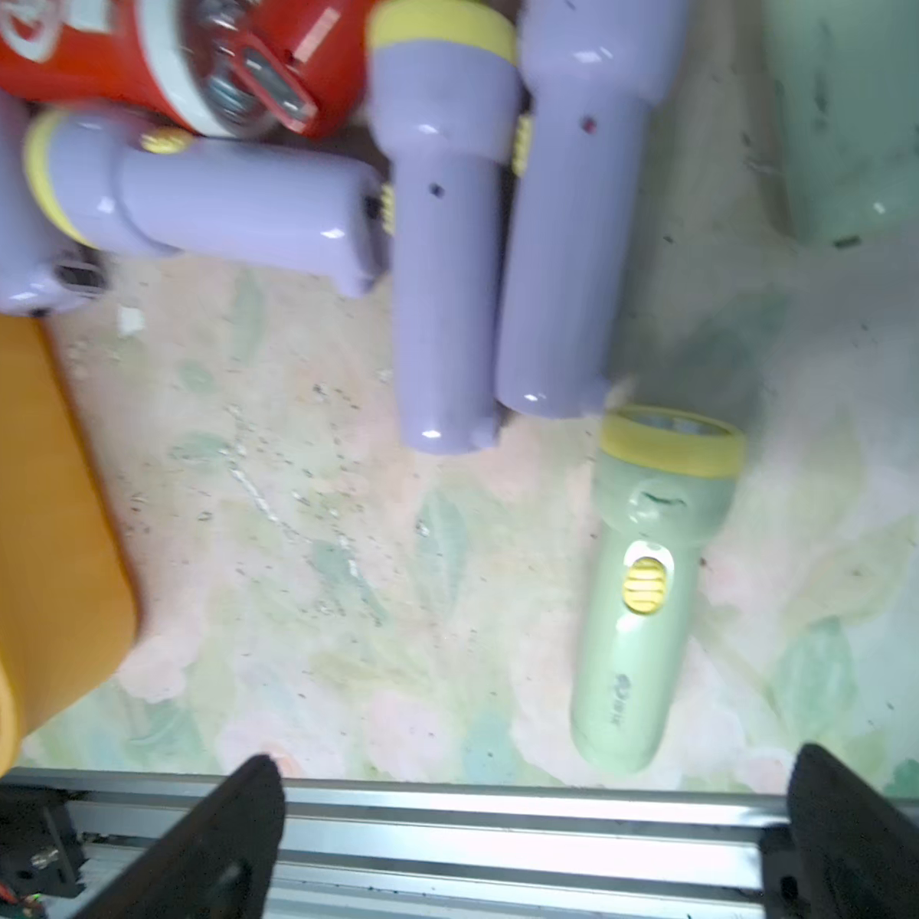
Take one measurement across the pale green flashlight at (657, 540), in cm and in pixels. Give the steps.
Real span ≈ 12.0 cm
Endpoints: (622, 773), (677, 411)
Apparent span = sqrt((677 - 622)^2 + (773 - 411)^2) = 366 px
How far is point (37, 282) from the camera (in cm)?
21.1
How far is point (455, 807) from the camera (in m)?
0.252
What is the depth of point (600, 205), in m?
0.148
